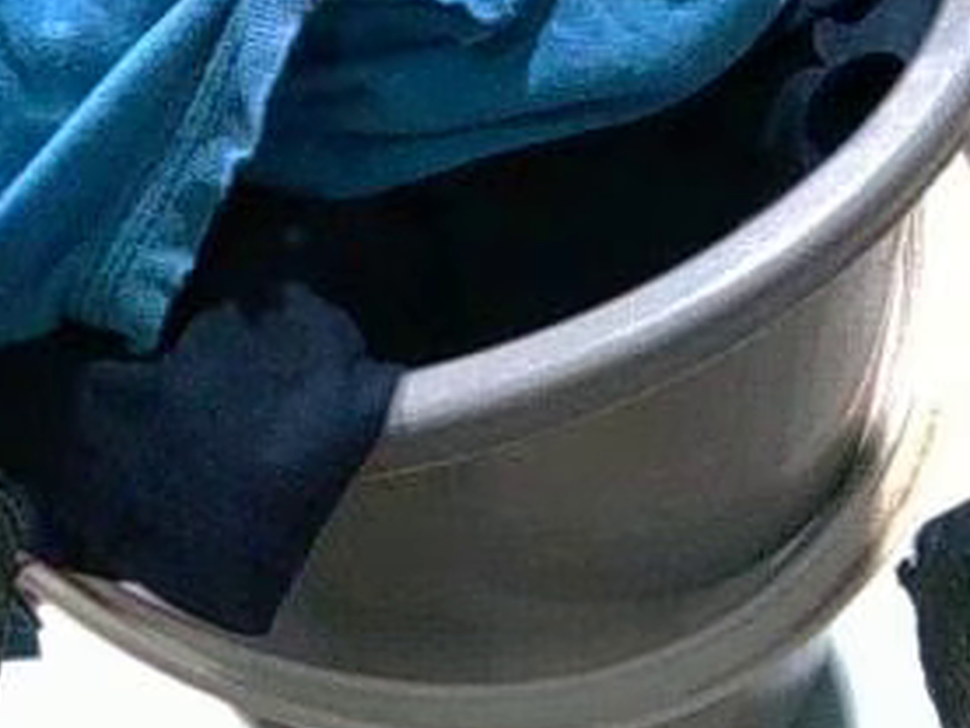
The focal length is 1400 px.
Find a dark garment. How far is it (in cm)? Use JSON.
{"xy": [187, 470], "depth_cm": 25.5}
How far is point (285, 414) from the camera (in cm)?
25.6
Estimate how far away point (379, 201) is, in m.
0.284
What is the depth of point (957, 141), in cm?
28.0
